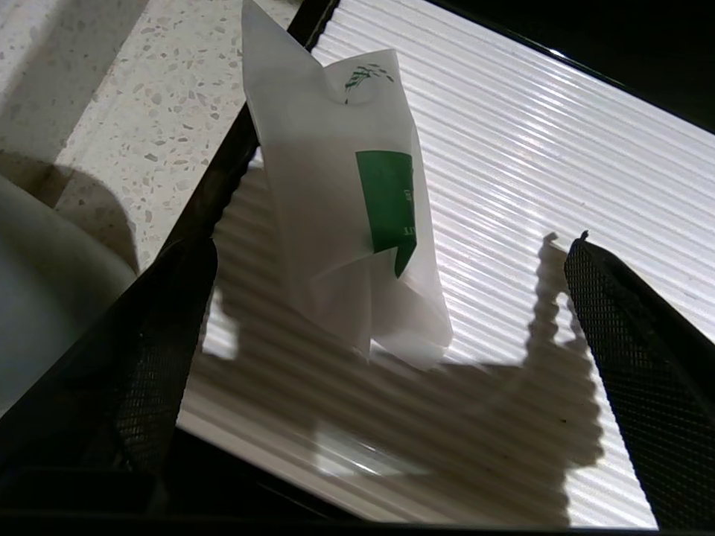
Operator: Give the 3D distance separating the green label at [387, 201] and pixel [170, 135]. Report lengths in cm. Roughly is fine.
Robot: It comes to 14 cm.
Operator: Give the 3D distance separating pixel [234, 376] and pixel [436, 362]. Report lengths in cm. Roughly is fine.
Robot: It comes to 5 cm.
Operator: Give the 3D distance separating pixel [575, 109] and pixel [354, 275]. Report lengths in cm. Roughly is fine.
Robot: It comes to 9 cm.
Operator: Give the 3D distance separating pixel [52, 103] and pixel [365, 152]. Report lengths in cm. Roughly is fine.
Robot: It comes to 15 cm.
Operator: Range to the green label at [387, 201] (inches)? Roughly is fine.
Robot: Around 4 in.
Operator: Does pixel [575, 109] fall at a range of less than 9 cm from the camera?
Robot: Nope
